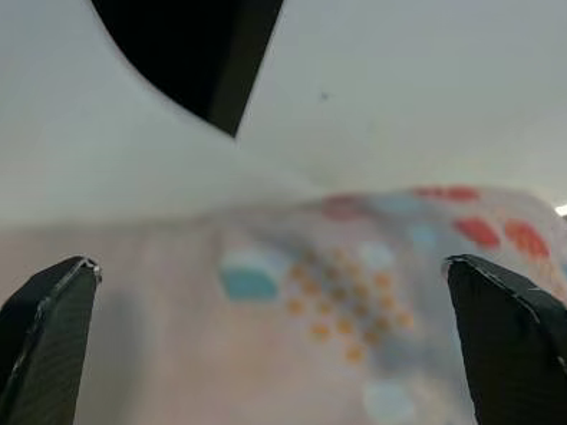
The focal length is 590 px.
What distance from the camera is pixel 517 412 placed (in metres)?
0.088

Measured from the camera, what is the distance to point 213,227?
0.301 m

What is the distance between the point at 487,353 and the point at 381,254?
21.5 centimetres

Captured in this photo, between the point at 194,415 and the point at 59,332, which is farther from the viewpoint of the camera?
the point at 194,415

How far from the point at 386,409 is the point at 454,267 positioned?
0.515 feet

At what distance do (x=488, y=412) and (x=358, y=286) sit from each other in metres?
0.195

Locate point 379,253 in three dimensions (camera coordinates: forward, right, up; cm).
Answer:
(31.4, 5.0, -2.2)

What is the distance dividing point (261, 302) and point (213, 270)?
0.089 ft

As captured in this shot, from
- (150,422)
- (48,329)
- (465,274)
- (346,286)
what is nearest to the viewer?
(48,329)

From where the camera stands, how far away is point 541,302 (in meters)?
0.091

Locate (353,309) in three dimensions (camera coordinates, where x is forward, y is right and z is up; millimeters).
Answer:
(281, 33, -46)

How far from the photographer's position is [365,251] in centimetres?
31.1

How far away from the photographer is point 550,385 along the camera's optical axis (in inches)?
3.19

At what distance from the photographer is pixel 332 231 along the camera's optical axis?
0.315 m

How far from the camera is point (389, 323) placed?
0.284m

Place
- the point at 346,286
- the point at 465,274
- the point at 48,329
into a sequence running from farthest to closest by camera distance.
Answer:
the point at 346,286 → the point at 465,274 → the point at 48,329

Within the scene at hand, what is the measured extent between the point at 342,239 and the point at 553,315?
22.5 cm

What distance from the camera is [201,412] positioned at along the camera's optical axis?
22.2 centimetres

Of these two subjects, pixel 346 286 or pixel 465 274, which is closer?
pixel 465 274

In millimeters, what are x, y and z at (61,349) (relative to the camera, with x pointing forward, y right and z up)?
(87, -34, -21)

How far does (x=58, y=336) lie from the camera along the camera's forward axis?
0.085 meters

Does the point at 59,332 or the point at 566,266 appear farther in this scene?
the point at 566,266

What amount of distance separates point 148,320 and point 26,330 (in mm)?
167
